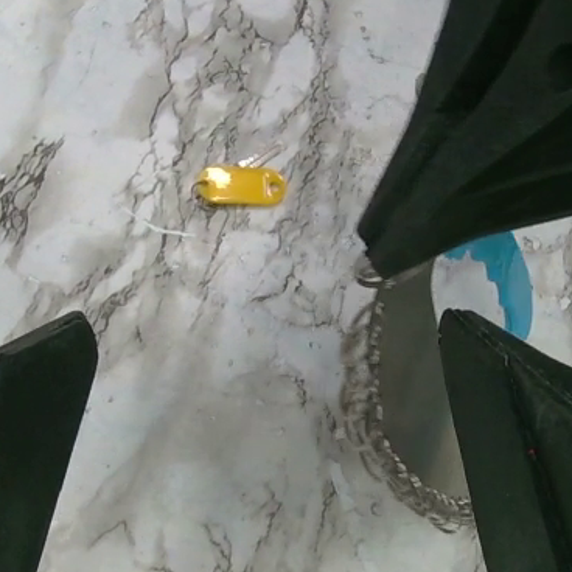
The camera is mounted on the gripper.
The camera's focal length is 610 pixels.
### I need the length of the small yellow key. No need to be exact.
Around 2 inches

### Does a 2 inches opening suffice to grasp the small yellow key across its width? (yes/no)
Yes

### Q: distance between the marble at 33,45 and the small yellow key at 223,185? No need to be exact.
Around 5 inches

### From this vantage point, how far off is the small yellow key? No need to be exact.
Around 13 inches

